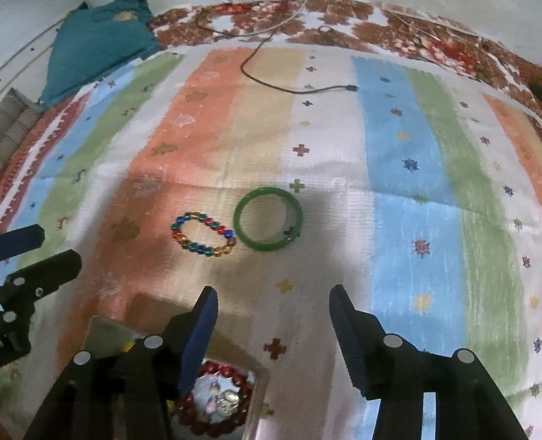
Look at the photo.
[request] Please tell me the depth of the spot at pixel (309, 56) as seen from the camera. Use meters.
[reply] 0.454 m
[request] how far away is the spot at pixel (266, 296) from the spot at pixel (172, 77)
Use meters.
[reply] 0.476 m
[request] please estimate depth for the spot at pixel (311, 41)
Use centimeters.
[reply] 50.7 cm
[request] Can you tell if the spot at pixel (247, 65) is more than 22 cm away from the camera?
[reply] yes
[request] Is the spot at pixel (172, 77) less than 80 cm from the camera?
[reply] yes
